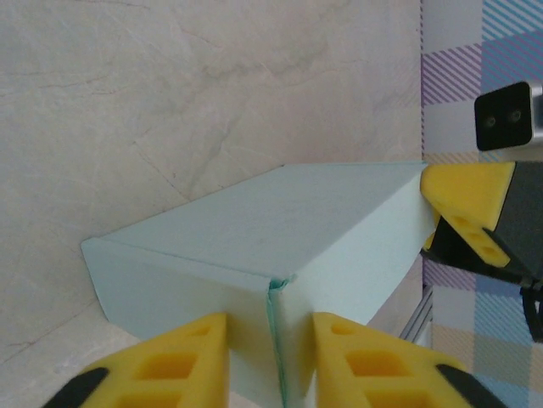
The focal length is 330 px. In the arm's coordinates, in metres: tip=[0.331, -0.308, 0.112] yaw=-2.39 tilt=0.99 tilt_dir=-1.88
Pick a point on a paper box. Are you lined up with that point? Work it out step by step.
Paper box: at (297, 241)
Spot straight below the gripper: (269, 331)
Offset right in the picture ≈ 0.017 m
Offset up in the picture ≈ 0.024 m
Picture right, in the arm's axes = (cos(yaw), sin(yaw)) = (cos(-2.39), sin(-2.39)) = (-0.731, -0.683)
Picture up, in the arm's axes = (-sin(yaw), cos(yaw)) = (0.683, -0.731)
Move = offset right × picture right + offset up × picture up = 0.017 × (-0.731, -0.683) + 0.024 × (0.683, -0.731) = (0.004, -0.029) m
Goal = tip + move = (0.331, -0.308) + (0.004, -0.029) = (0.335, -0.337) m
Distance to move = √(0.004² + (-0.029)²) = 0.029 m
Lined up (within 0.02 m)? 0.029 ≥ 0.02, so no
